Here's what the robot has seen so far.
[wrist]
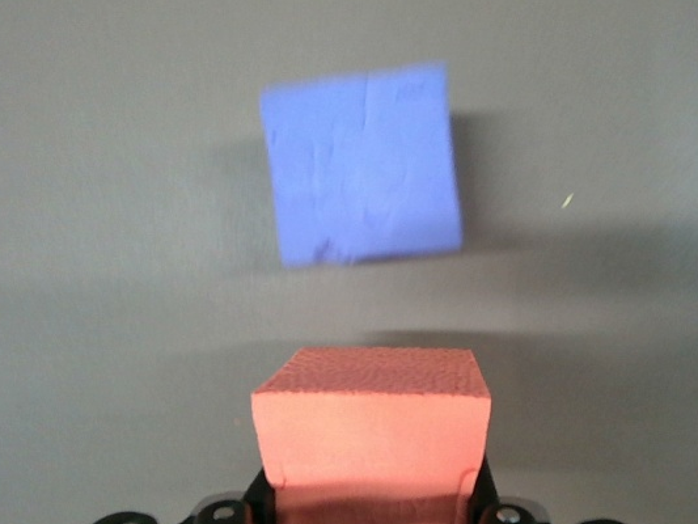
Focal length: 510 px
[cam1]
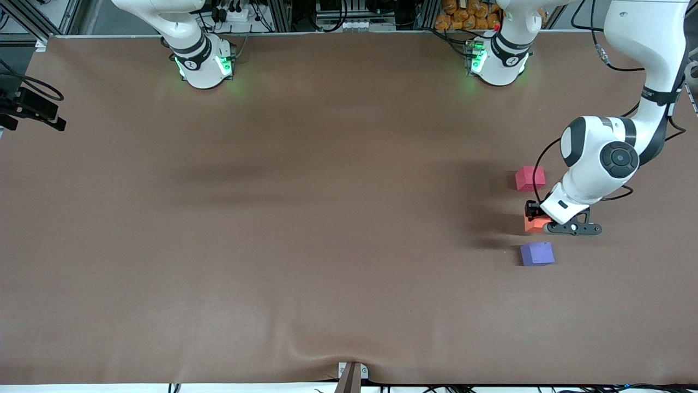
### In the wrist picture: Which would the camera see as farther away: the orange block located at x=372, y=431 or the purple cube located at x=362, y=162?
purple cube

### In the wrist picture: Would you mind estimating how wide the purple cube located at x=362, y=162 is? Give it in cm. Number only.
6.1

